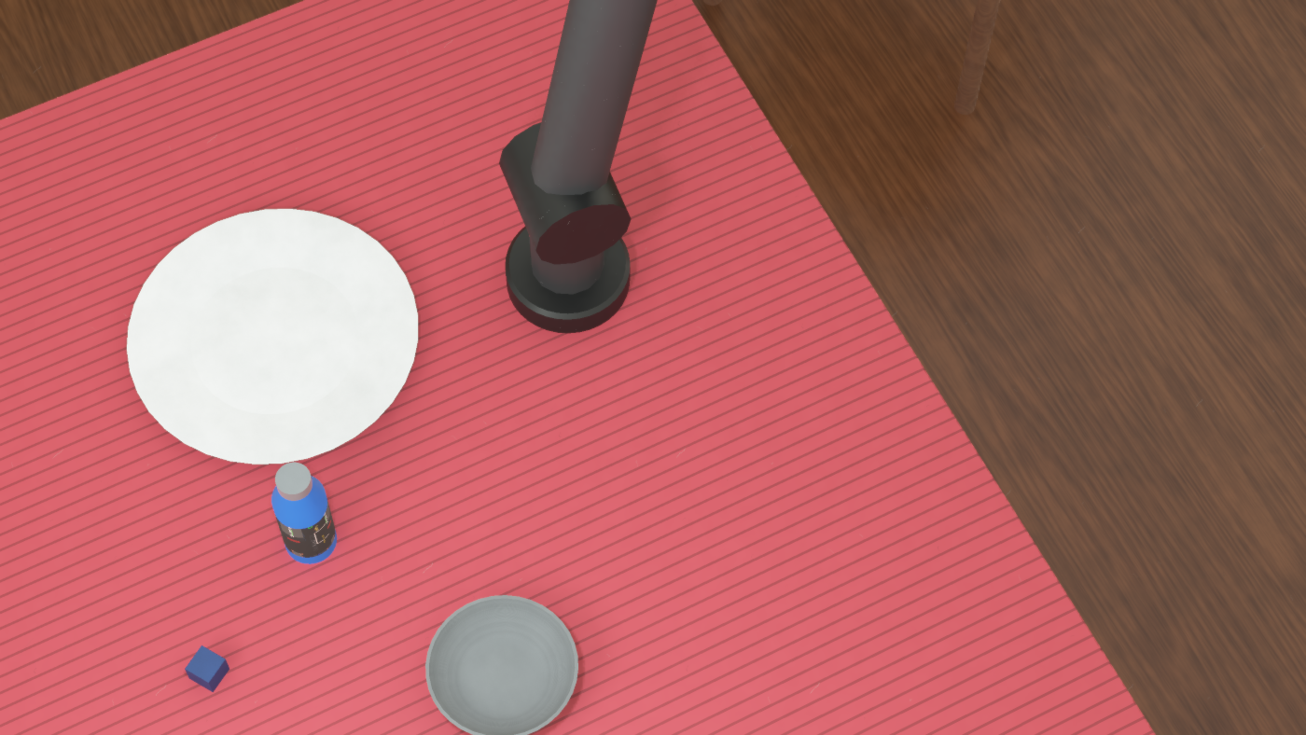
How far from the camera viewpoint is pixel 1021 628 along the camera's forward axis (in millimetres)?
2092

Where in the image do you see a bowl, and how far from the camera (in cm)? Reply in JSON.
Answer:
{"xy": [502, 666], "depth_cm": 206.5}

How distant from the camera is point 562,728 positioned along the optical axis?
2.044 meters

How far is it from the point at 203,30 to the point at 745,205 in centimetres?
120.8

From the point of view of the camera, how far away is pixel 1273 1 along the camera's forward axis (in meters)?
3.271

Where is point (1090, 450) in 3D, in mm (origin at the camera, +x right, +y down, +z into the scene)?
(544, 103, 2950)

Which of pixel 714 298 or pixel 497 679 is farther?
pixel 714 298

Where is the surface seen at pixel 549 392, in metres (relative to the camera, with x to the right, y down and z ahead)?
(-0.095, 0.023, 2.194)

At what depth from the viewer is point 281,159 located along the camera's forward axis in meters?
2.308

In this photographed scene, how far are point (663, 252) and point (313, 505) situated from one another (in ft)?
1.460

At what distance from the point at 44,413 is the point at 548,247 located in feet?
1.638

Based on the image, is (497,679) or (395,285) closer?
(497,679)

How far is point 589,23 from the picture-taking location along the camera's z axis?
6.118ft

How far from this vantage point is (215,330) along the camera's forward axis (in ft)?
7.268

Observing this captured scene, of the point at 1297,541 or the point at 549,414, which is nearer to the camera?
the point at 549,414

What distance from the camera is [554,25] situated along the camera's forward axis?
7.826 feet

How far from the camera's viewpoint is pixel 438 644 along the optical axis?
205.5 cm

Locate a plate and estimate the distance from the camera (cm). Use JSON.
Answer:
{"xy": [272, 336], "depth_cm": 221.3}

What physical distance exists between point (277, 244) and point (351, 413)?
197 mm
